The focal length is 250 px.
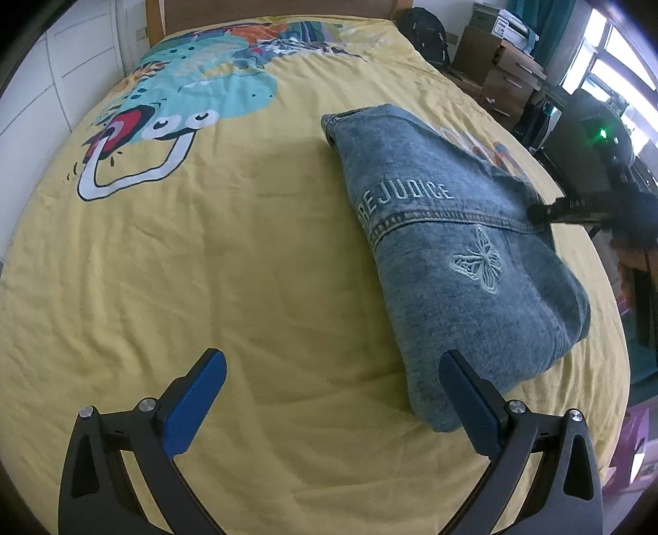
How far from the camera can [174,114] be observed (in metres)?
0.339

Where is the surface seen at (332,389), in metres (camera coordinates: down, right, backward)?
(0.086, 0.002, -0.179)

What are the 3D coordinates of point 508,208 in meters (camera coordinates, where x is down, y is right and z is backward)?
(-0.073, 0.192, -0.215)

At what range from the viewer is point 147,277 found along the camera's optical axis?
0.656 ft

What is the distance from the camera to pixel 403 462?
0.509ft

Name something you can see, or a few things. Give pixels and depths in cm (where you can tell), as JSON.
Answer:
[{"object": "yellow bedspread", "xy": [226, 255], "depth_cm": 22.0}, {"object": "wooden headboard", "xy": [267, 10]}, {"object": "dark chair", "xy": [592, 136]}, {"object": "black bag", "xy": [423, 32]}]

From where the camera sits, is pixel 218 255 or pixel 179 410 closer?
pixel 179 410

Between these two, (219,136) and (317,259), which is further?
(219,136)

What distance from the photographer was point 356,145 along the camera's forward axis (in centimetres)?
22.2

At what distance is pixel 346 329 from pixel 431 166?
6.50 inches

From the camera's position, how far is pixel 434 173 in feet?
0.656

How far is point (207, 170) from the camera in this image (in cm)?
26.8

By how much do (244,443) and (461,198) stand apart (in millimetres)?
268

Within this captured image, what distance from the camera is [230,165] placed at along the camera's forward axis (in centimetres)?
27.6

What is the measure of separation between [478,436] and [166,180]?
37.0cm

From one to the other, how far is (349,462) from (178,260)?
23.2 cm

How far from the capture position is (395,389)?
183 mm

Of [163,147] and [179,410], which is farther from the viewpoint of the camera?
[163,147]
